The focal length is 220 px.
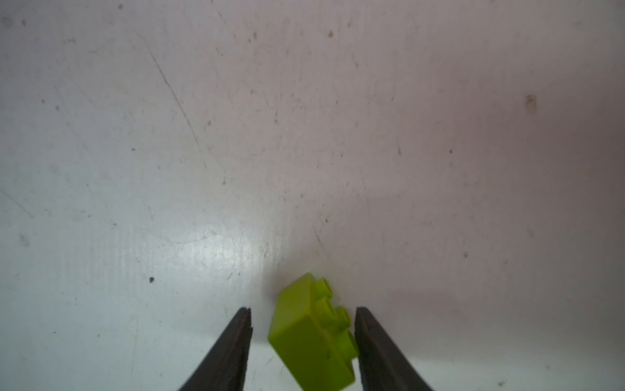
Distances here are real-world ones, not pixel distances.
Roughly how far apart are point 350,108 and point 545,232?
106 mm

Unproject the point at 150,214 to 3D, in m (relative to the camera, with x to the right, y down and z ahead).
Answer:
(-0.075, 0.010, 0.109)

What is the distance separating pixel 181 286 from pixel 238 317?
1.89 inches

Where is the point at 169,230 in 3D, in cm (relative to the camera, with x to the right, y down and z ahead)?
(-6.6, 1.7, 11.0)

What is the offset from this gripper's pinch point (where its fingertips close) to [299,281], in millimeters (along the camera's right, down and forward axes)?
(1, -10, 13)

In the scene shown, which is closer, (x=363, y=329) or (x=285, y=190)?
(x=363, y=329)

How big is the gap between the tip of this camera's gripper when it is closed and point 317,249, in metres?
0.03

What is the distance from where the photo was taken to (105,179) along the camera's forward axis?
0.11 m

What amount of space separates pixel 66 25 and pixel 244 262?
13.3 centimetres

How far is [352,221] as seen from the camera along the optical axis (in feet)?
0.35

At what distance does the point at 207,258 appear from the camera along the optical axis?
0.366ft

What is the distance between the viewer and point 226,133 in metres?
0.10

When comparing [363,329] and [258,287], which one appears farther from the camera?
[258,287]

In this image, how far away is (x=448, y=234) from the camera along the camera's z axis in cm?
10.4

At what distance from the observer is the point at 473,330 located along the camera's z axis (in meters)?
0.11

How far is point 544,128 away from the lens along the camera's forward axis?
97 millimetres

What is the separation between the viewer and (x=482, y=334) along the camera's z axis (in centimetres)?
10.9

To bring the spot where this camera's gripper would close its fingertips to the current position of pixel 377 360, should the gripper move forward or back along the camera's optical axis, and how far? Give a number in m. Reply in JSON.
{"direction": "back", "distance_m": 0.023}

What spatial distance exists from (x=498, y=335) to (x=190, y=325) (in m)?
0.16

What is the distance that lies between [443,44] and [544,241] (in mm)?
97

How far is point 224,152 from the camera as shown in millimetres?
104

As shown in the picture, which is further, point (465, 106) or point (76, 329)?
point (76, 329)

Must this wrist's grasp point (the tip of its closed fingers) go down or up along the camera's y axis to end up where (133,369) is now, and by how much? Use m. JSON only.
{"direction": "down", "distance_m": 0.040}

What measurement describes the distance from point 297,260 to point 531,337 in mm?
121

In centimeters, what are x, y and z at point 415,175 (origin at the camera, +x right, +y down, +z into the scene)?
(5.3, -0.8, 10.2)
